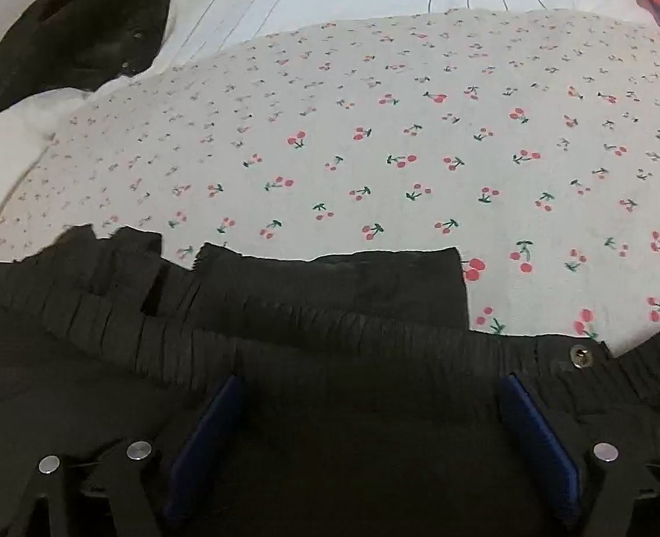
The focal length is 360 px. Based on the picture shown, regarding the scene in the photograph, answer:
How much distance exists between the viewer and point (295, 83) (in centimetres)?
31.7

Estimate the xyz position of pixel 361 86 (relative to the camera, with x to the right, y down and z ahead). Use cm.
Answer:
(2.5, -16.0, 28.6)

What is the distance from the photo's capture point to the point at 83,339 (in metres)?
0.14

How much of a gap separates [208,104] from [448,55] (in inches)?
9.92

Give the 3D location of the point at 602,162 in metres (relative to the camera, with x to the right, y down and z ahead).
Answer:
(0.177, -0.073, 0.178)

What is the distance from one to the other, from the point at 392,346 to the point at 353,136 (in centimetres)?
17.0

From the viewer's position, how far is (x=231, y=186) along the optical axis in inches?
9.79

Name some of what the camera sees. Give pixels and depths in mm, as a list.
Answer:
- bed [431,135]: 227 mm

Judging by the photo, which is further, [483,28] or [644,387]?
[483,28]

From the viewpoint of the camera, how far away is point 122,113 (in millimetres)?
427

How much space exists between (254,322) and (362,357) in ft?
0.16

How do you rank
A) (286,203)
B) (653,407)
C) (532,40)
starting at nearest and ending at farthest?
(653,407) → (286,203) → (532,40)

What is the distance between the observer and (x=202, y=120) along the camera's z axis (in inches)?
12.72

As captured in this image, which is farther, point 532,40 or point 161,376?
point 532,40

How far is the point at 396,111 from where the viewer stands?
25.3cm

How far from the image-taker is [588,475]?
0.173 ft

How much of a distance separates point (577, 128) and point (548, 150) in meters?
0.04

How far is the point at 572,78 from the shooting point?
23.0cm
